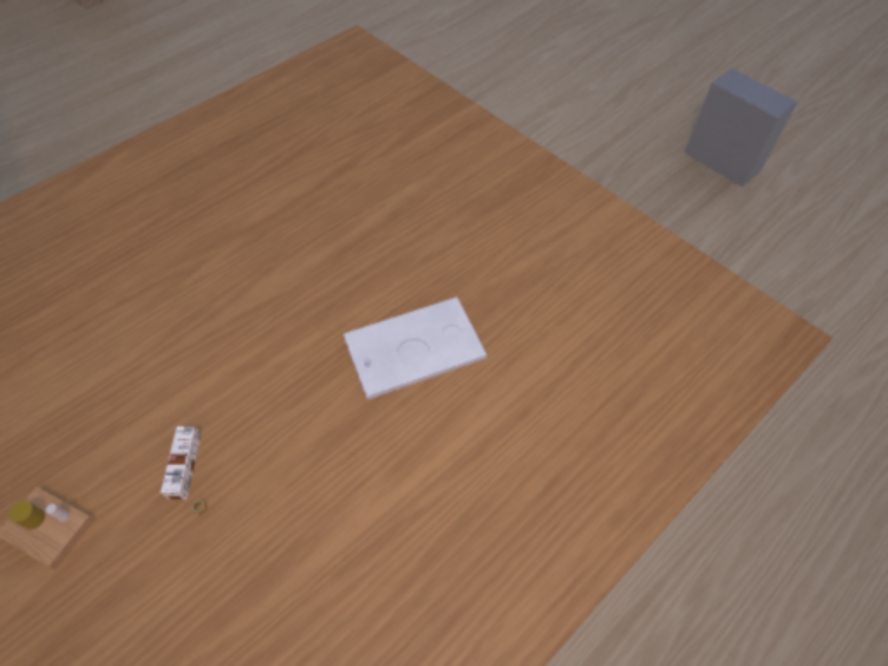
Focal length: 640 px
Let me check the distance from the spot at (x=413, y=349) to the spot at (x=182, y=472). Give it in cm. 27.6cm.
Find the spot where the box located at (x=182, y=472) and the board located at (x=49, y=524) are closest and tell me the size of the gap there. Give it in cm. 7.2cm.
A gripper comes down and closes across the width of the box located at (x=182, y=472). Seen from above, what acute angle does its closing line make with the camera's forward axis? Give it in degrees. 89 degrees.
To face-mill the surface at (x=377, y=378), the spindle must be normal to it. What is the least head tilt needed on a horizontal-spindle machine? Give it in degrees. 90 degrees.
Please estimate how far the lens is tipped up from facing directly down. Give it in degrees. 34 degrees.
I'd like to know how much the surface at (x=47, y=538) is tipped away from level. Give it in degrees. 0 degrees.
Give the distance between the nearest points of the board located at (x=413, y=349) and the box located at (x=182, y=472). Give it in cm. 17.9cm.
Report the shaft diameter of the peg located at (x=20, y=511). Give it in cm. 2.1cm.
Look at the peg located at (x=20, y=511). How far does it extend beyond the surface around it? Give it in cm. 2.4cm.
